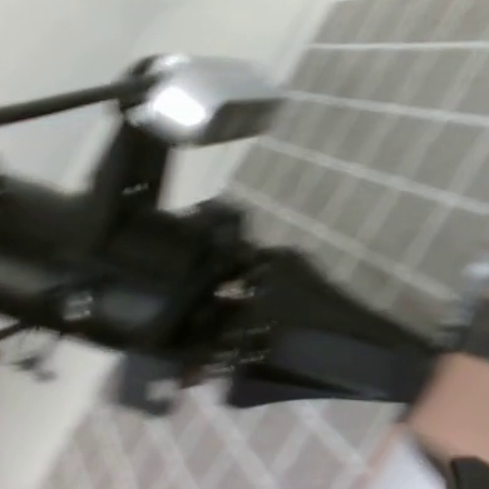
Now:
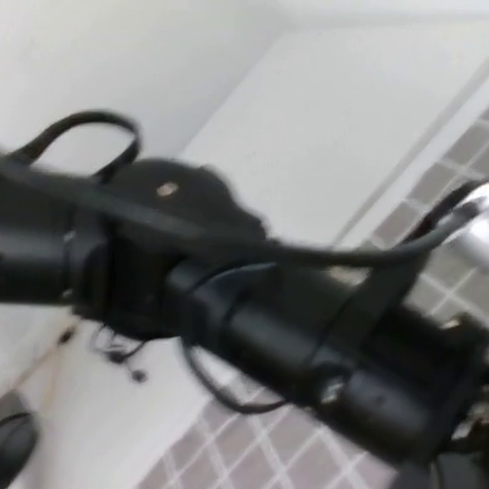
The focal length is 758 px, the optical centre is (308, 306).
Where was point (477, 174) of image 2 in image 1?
[305, 95]
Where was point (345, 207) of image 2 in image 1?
[204, 162]
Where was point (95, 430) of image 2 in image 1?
[14, 439]
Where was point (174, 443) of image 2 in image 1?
[76, 428]
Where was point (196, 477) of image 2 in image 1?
[95, 454]
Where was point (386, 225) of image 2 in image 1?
[237, 167]
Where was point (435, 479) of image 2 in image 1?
on the gripper
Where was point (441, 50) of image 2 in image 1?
out of view
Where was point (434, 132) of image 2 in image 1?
[271, 67]
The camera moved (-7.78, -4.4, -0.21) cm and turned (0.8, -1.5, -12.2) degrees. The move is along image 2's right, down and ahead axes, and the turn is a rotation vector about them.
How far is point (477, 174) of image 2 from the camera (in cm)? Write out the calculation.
Same point in image 1: (305, 95)
Lens distortion: small
With the camera's turn undone = (305, 95) rotated by (-0.8, 1.5, 12.2) degrees = (368, 112)
Shift in x = 368 - 477 = -109 px
Pixels from centre = 368 - 308 = 60 px
Depth = (focal length · move right - pixels from centre · move ahead) / shift = (758 · (-7.78) - 60 · (-0.21)) / (-109) = (-5897.24 - (-12.6)) / (-109) = -5884.64 / (-109) = 54.0 cm
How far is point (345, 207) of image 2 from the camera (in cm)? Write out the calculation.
Same point in image 1: (204, 162)
Lens distortion: small
With the camera's turn undone = (204, 162) rotated by (-0.8, 1.5, 12.2) degrees = (256, 157)
Shift in x = 256 - 345 = -89 px
Pixels from centre = 256 - 308 = -52 px
Depth = (focal length · move right - pixels from centre · move ahead) / shift = (758 · (-7.78) - (-52) · (-0.21)) / (-89) = (-5897.24 - 10.92) / (-89) = -5908.16 / (-89) = 66.4 cm
